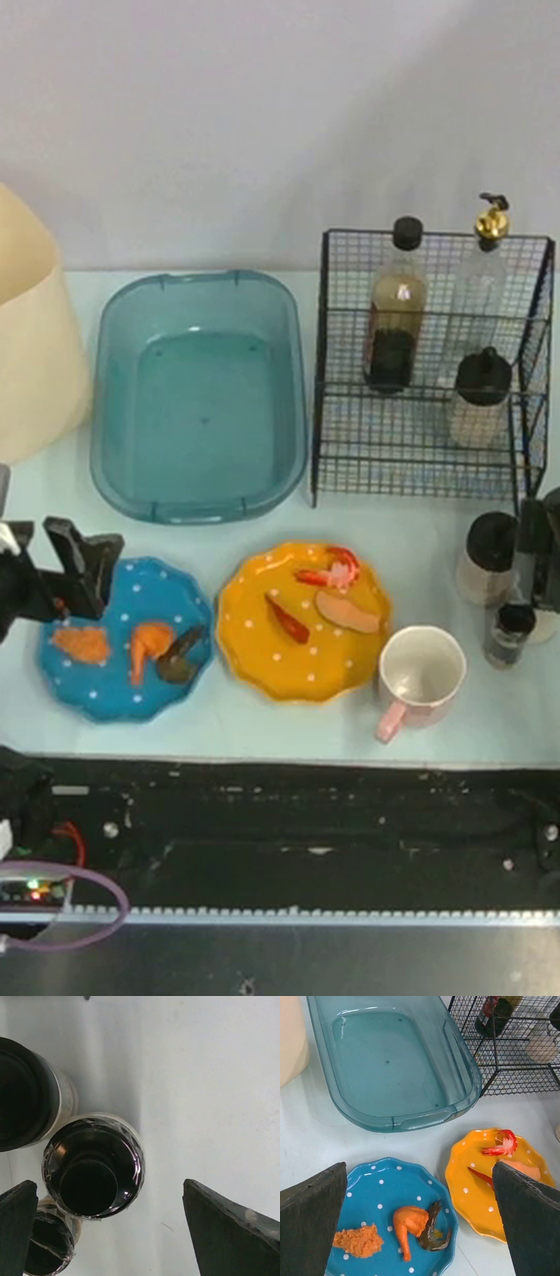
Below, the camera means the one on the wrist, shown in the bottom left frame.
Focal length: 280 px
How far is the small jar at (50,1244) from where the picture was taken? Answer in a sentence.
It's 0.162 m away.
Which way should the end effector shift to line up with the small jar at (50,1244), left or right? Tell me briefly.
Easy: left.
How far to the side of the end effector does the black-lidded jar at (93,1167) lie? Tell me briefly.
Best guess: 0.007 m left.
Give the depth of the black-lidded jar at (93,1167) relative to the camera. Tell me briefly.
0.120 m from the camera.
